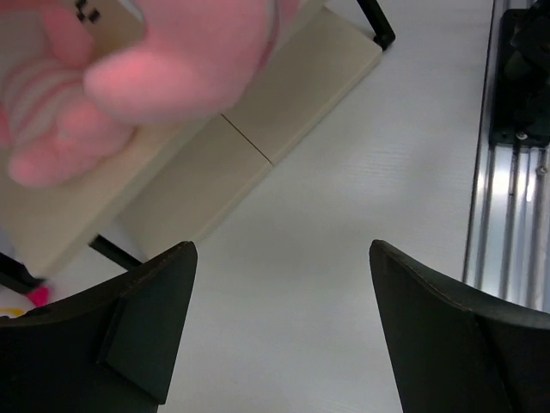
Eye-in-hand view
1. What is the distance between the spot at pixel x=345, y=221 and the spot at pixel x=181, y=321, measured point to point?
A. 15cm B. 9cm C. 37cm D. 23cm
C
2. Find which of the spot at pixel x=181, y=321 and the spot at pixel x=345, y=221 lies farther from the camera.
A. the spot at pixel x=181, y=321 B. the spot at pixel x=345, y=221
B
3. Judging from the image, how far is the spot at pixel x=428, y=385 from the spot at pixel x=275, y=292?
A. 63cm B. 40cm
B
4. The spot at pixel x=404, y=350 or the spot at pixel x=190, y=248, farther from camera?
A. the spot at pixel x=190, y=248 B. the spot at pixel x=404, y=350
A
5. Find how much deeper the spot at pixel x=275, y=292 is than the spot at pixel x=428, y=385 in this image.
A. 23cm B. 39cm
B
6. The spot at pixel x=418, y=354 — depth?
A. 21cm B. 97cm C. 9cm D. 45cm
C
